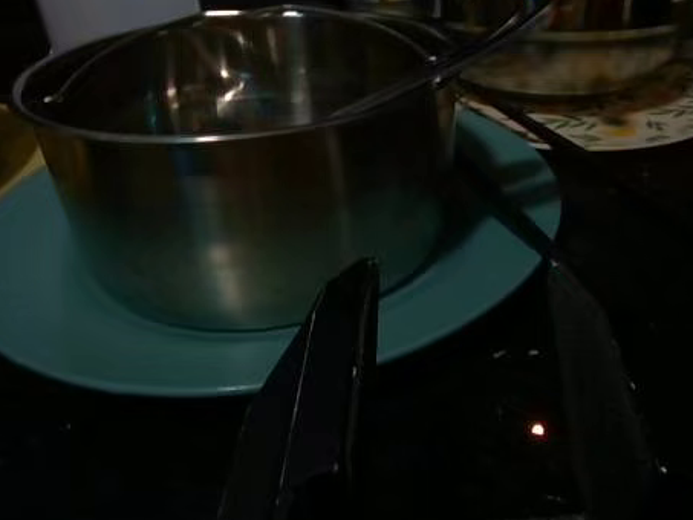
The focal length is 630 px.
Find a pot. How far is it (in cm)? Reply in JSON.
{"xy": [214, 193], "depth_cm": 16.9}
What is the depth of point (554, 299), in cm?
10.3
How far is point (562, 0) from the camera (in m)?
0.319
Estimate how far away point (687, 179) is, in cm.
28.6
